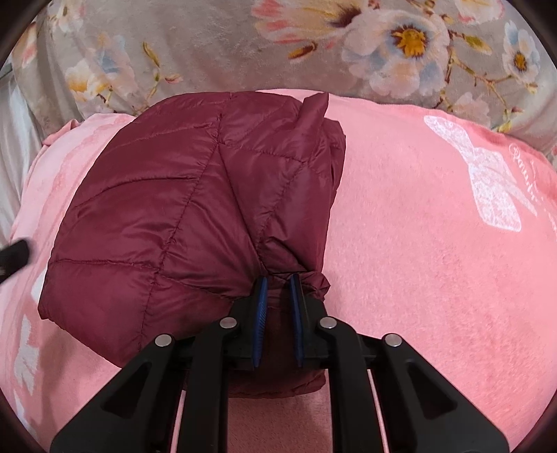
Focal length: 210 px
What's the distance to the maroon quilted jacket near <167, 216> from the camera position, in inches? 4.1 in.
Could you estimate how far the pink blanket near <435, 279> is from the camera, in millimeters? 133 mm.
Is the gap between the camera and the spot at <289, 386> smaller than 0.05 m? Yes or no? No.
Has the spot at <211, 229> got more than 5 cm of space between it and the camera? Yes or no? Yes.
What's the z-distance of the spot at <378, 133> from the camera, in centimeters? 24.2 cm.
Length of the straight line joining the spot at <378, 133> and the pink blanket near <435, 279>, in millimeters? 196 mm.
